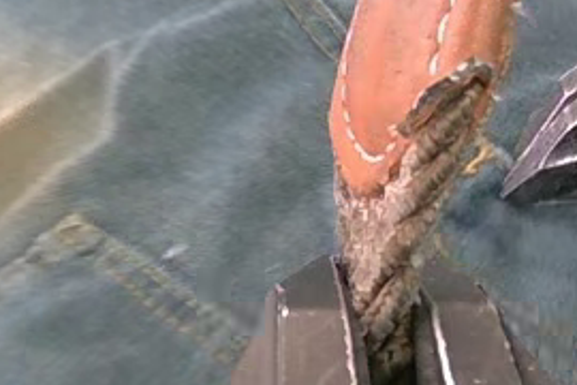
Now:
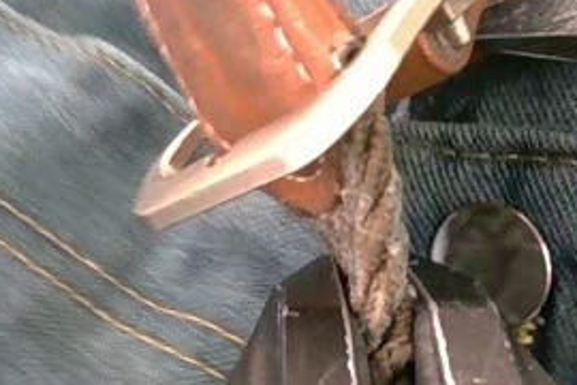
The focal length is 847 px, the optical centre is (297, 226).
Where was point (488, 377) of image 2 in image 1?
on the gripper
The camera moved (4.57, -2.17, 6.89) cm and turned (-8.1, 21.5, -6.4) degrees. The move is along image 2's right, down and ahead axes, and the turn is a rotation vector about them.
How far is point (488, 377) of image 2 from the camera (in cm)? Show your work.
In image 1: it moves with the camera, so can't triangulate
Depth ≈ 6.9 cm
